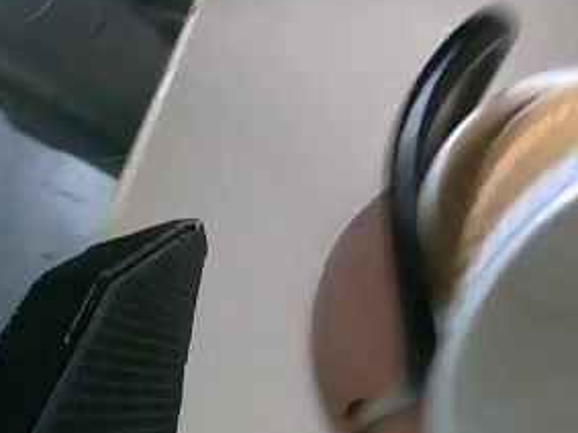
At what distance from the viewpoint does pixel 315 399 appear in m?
0.23

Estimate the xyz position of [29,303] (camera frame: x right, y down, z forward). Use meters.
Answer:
(-0.023, 0.008, 0.077)

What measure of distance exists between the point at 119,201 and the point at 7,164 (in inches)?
33.79

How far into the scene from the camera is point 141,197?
0.25 metres

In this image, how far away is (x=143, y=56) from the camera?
46.9 cm

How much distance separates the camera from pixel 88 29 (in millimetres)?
442

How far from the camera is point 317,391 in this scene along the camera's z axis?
23.3 cm

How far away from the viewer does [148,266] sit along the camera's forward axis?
0.09m

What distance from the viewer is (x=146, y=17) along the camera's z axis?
488 mm

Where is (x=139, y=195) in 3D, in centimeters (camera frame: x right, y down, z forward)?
(-4.4, -0.7, 25.1)

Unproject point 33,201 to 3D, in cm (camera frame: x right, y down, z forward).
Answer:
(-30.8, -2.1, 104.1)

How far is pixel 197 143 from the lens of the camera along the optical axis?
25.7 centimetres

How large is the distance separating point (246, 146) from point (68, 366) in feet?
0.63

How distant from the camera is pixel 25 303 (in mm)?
77

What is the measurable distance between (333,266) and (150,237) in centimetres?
14.8

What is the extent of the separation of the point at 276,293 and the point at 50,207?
2.778 feet

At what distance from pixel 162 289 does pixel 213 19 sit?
19.5cm

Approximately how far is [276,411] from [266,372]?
0.01 m
